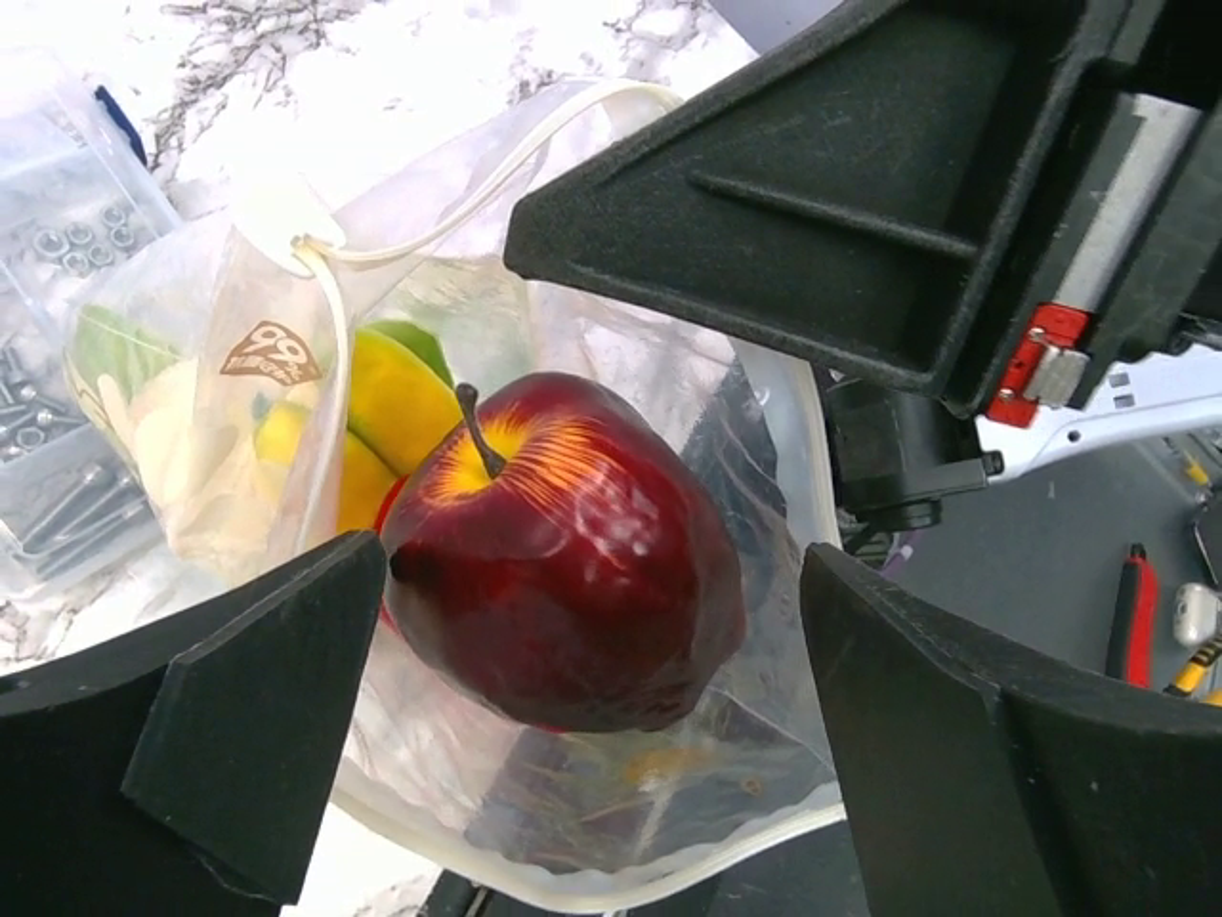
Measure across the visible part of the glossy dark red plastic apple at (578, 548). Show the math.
True size ≈ 6.6 cm
Edges: (489, 703), (649, 428)
Apparent size = √((649 - 489)² + (703 - 428)²) = 318 px
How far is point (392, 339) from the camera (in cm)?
22.4
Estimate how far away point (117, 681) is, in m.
0.076
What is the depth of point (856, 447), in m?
0.389
